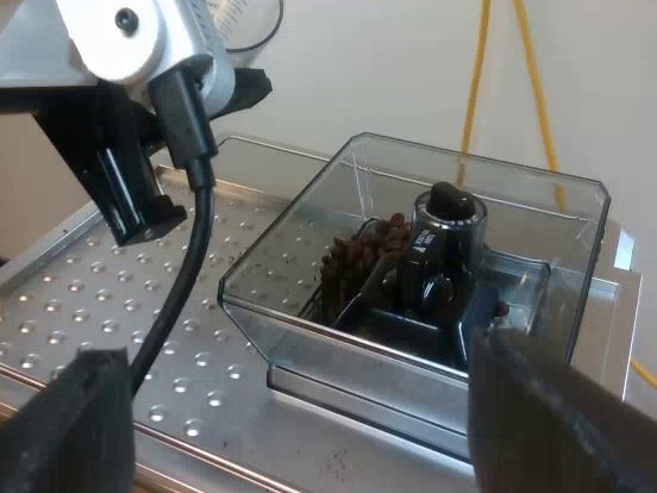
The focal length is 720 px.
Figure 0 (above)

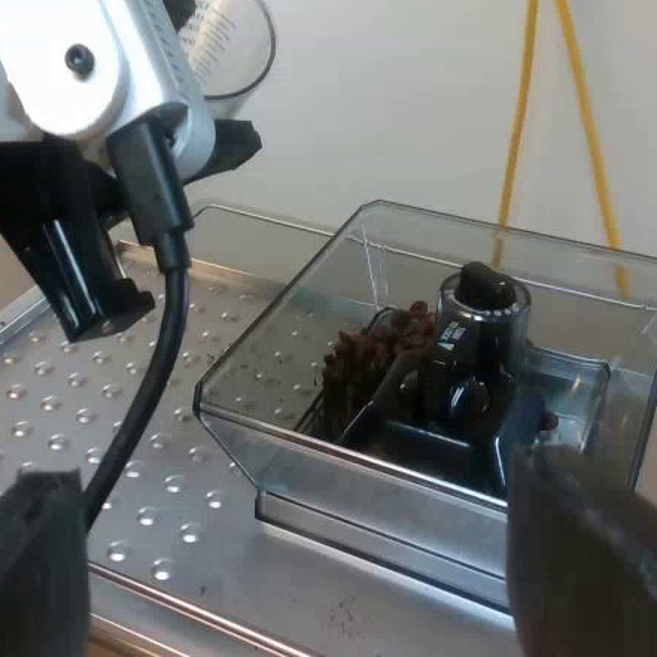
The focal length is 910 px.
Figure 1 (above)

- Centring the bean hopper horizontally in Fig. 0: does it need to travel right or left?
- Left
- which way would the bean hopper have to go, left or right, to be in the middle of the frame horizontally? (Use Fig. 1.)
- Left
